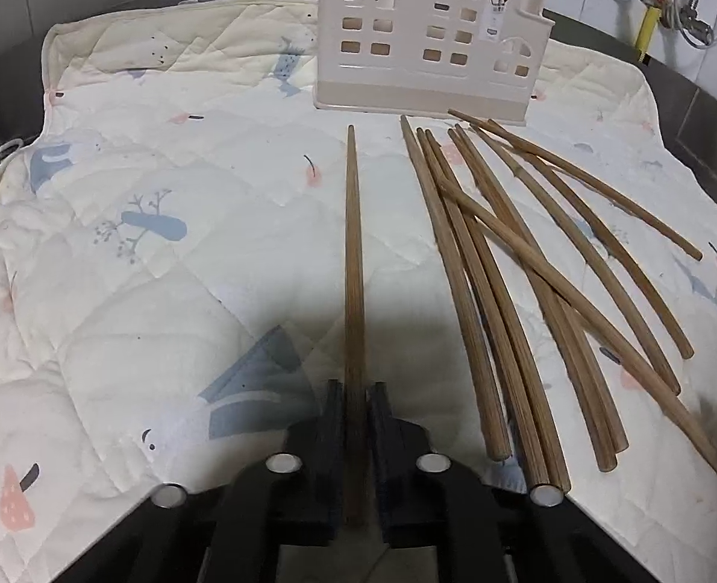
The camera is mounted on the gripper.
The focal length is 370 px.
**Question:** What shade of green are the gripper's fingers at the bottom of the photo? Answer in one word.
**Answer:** Black

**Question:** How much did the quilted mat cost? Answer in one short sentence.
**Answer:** I can't tell the mat's price from the photo.

**Question:** Please tell me the depth of the quilted cream mat at (x=123, y=264) as seen from the camera. In centimeters, please. Roughly is fine. Digits only.
**Answer:** 15

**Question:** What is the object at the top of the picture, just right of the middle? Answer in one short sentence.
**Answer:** It is a pale plastic holder with rows of rectangular holes.

**Question:** What depth does the camera see the surface at (x=135, y=27) at in centimeters? Roughly is fine. Digits only.
**Answer:** 23

**Question:** What is the distance between the camera and the wooden chopstick at (x=353, y=251) in centimeters? Roughly is fine. Digits only.
**Answer:** 16

